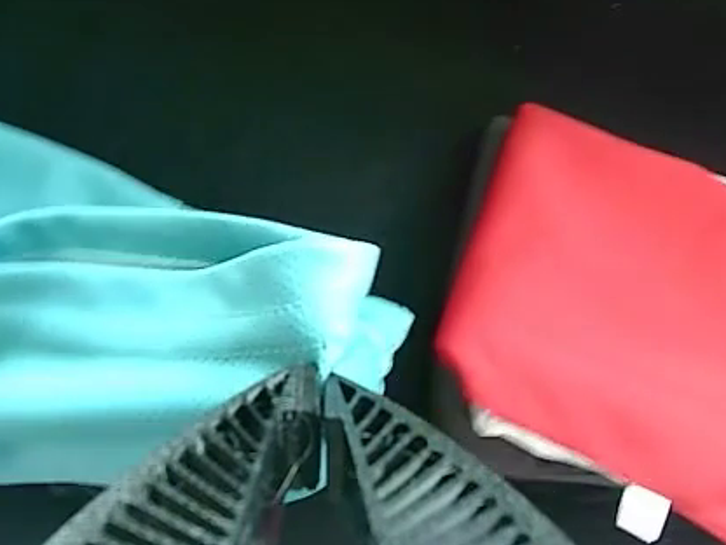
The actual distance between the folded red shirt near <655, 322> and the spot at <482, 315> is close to 2.7 inches.
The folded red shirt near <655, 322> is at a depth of 11.4 inches.
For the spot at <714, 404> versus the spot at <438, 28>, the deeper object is the spot at <438, 28>.
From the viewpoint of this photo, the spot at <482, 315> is 10.8 inches away.
